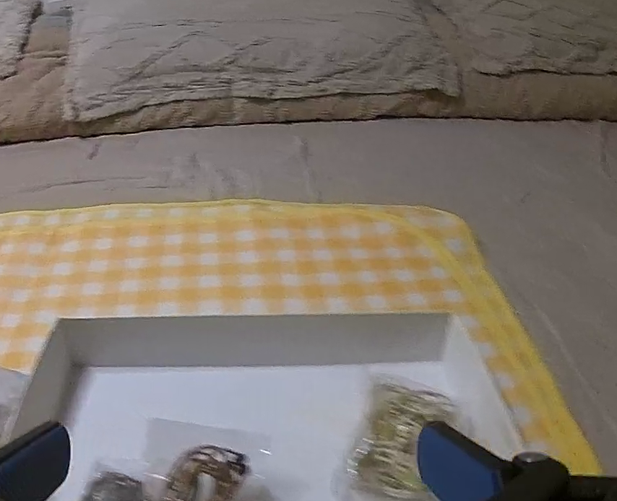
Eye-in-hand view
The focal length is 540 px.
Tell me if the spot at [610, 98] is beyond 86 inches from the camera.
no
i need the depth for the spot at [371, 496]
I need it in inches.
12.6
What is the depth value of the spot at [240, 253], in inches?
21.9
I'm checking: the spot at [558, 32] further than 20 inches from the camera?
yes
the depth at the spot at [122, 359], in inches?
15.7
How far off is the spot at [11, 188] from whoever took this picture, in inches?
26.5
